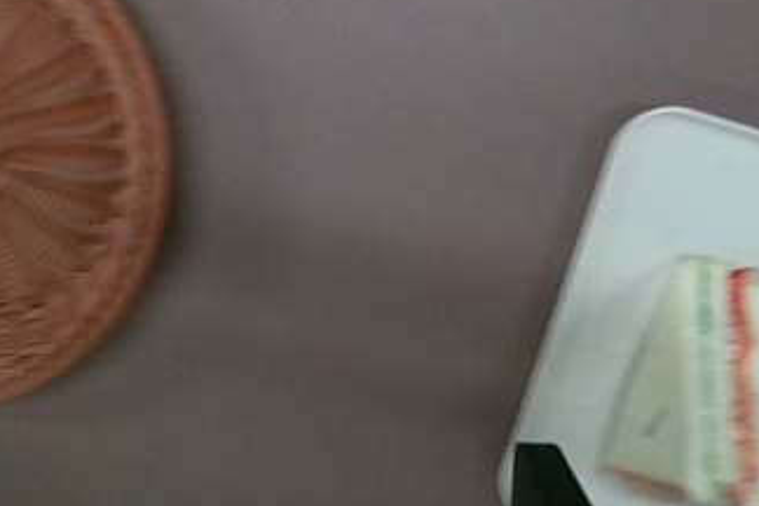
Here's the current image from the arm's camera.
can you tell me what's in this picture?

a grey-brown surface with part of a round woven brown basket on the left and a white tray holding a sandwich wedge on the right.

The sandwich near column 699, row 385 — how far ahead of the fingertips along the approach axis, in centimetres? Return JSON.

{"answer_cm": 33.8}

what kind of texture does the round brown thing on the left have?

woven, like wicker

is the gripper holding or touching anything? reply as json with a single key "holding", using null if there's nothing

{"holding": null}

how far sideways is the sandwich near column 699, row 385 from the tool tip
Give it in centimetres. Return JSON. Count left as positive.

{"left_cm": -23.2}

